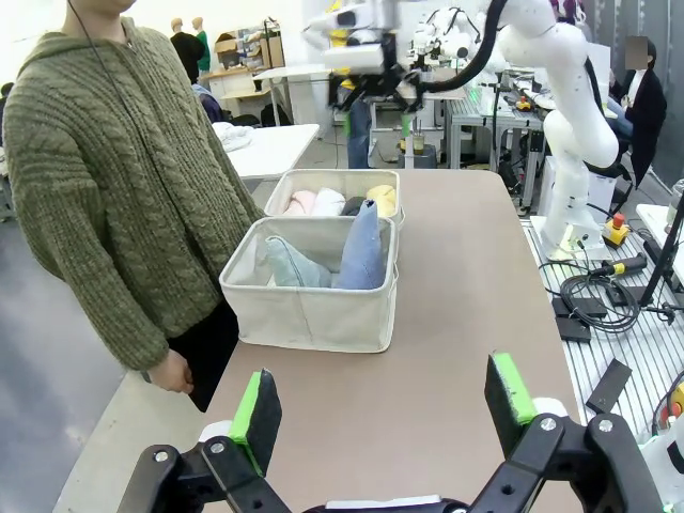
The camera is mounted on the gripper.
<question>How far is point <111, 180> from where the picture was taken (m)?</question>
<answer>That's 0.501 m.</answer>
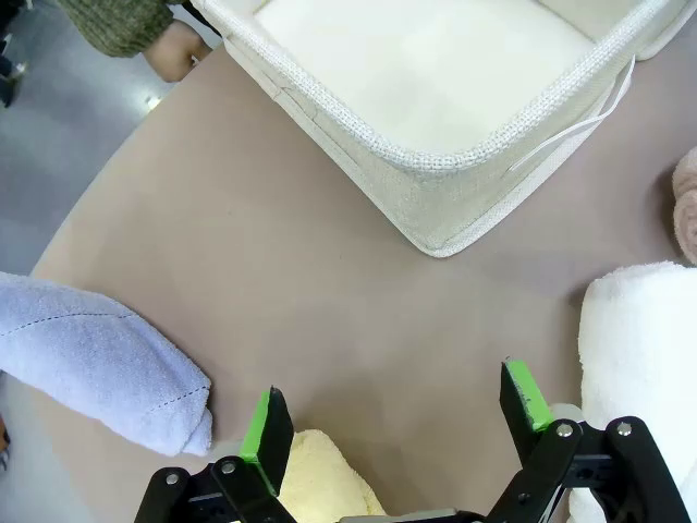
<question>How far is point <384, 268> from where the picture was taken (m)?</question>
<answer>That's 0.252 m.</answer>
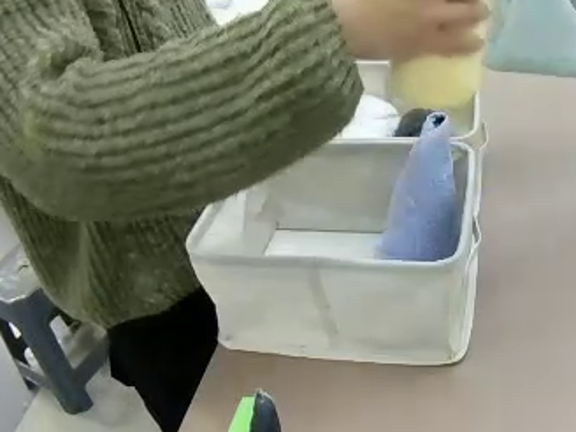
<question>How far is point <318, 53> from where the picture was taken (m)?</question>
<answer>That's 0.389 m.</answer>
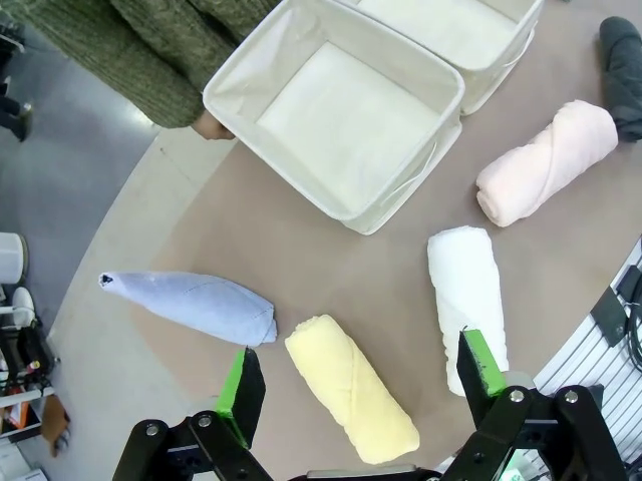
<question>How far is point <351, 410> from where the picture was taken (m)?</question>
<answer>That's 0.437 m.</answer>
